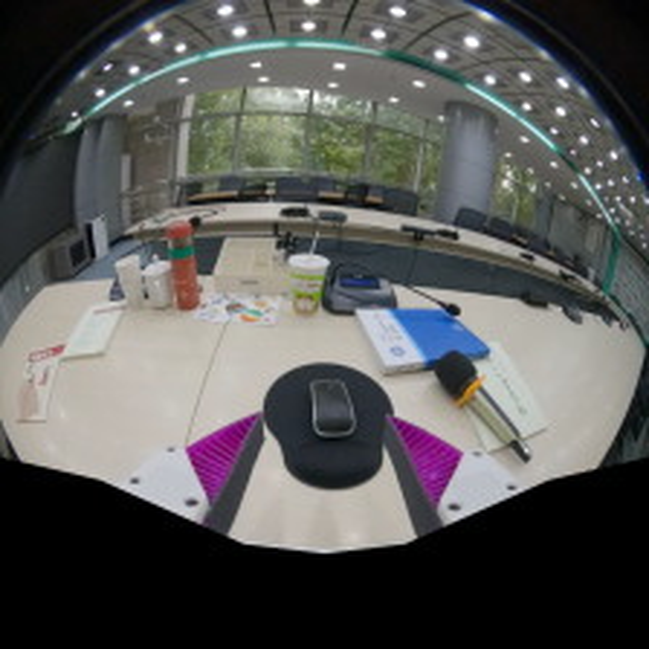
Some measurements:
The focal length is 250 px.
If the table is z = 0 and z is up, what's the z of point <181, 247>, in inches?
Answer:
Its height is 6.7 inches.
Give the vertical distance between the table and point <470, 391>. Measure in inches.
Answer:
Its height is 2.0 inches.
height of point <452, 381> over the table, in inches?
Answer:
Its height is 1.7 inches.
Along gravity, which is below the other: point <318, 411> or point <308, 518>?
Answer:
It's point <308, 518>.
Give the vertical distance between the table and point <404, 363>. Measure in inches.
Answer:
Its height is 1.0 inches.
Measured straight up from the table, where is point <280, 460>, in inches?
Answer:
Its height is 0.0 inches.
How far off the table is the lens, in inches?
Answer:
It's 13.1 inches up.
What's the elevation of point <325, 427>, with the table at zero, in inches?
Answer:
Its height is 1.0 inches.
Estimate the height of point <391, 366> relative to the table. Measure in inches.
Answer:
It's 0.9 inches up.
